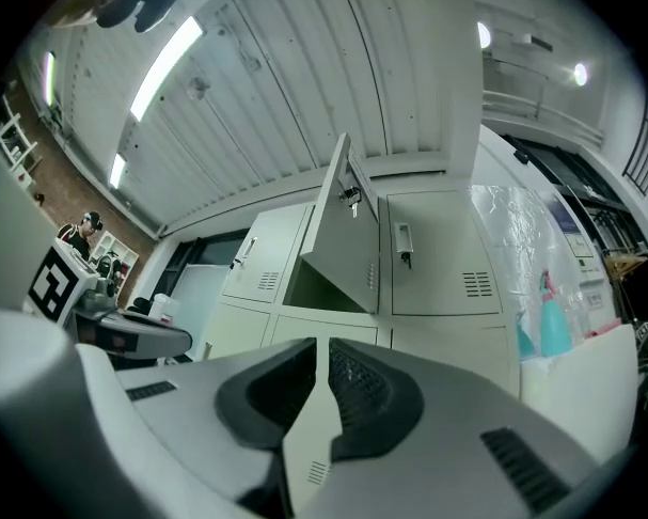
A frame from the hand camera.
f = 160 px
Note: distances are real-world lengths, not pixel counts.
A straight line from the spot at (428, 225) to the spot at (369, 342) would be 0.35 meters long.
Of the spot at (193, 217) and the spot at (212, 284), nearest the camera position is the spot at (212, 284).
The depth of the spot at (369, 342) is 0.31 meters.
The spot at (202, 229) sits 2.43 meters from the camera.
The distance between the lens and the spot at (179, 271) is 2.34 meters.
